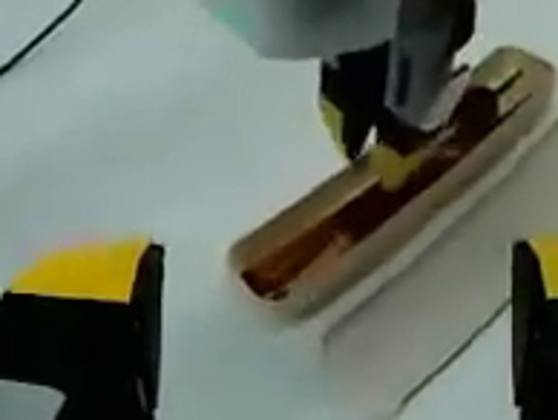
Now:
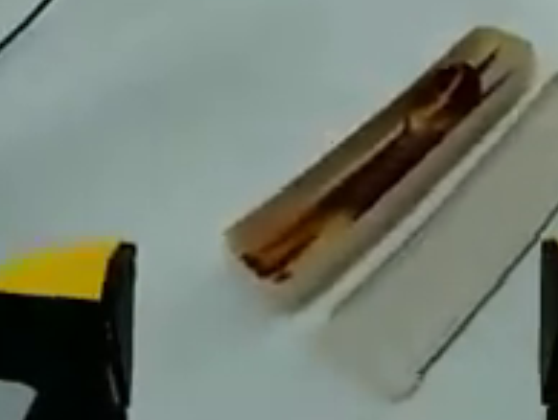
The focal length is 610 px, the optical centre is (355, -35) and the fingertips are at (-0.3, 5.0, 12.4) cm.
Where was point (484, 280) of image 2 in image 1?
[485, 308]
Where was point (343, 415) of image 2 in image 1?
out of view
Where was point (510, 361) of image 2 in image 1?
[500, 390]
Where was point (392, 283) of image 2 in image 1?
[393, 305]
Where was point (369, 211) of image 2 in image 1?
[374, 233]
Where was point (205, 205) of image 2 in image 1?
[217, 218]
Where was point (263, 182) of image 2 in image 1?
[270, 202]
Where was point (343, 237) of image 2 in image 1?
[344, 258]
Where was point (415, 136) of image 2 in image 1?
[426, 160]
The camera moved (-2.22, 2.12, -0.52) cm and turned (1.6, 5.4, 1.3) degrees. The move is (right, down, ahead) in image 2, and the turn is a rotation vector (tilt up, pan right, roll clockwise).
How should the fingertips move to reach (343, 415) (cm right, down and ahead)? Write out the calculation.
Match in image 1: out of view, so can't triangulate
Depth by eye ~ 22.2 cm
Right of the camera ~ -0.5 cm
Down from the camera ~ 20.5 cm
Offset = (right, down, depth) - fingertips = (-0.5, 20.5, 22.2) - (-0.3, 5.0, 12.4) = (-0.2, 15.5, 9.8) cm
Is that point where the fingertips would close? no
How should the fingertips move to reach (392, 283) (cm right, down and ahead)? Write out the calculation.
Match in image 1: (393, 305)
Lens distortion: noticeable, but triangulation still works here
Without the rotation = (393, 305) rotated by (-1.6, -5.4, -1.3) degrees = (344, 327)
Parallax in x = 344 - 392 = -48 px
Pixels from centre = 344 - 355 = -11 px
Depth = (focal length * move right - pixels from centre * move ahead) / parallax = (610 * (-2.22) - (-11) * (-0.52)) / (-48) = (-1354.2 - 5.72) / (-48) = -1359.92 / (-48) = 28.3 cm
Right of the camera ~ 1.9 cm
Down from the camera ~ 16.3 cm
Offset = (right, down, depth) - fingertips = (1.9, 16.3, 28.3) - (-0.3, 5.0, 12.4) = (2.2, 11.3, 15.9) cm
Is that point where the fingertips would close? no
